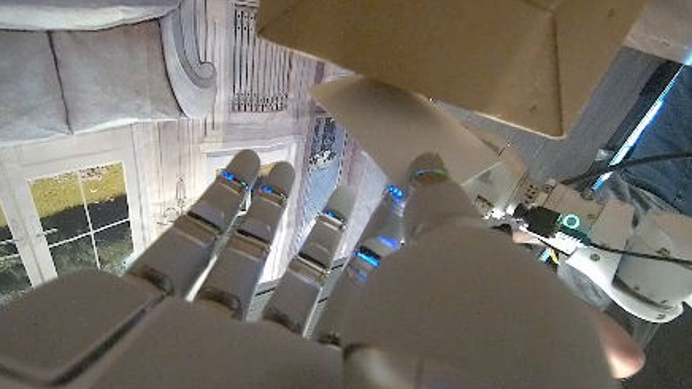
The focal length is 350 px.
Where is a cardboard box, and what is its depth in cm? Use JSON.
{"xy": [481, 24], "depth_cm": 14.2}
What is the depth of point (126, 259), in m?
0.79
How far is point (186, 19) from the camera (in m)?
0.61
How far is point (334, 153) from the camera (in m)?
0.99
